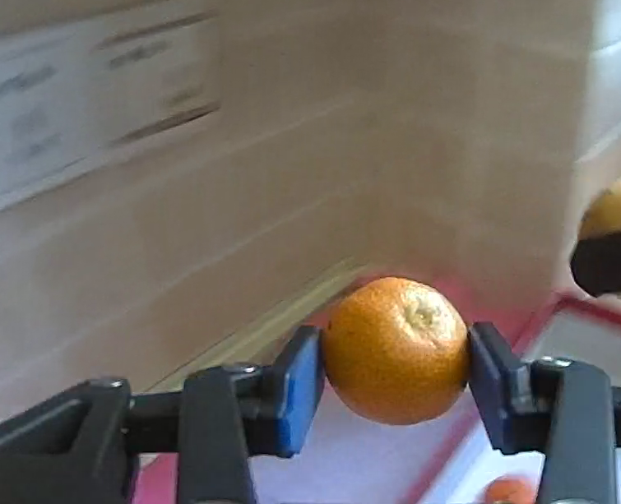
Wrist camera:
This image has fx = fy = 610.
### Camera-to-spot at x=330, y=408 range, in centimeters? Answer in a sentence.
The range from the camera to the spot at x=330, y=408 is 43.2 centimeters.

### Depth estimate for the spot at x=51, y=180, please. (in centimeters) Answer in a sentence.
Relative to the camera, the spot at x=51, y=180 sits at a depth of 31.3 centimeters.

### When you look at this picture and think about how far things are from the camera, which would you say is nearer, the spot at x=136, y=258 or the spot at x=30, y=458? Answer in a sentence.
Weighing the spot at x=136, y=258 against the spot at x=30, y=458 for camera distance, the nearer is the spot at x=30, y=458.

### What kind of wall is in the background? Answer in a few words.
A beige tiled wall

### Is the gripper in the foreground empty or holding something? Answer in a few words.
Holding something

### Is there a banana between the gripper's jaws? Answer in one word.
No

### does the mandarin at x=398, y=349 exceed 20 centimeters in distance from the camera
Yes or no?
No.

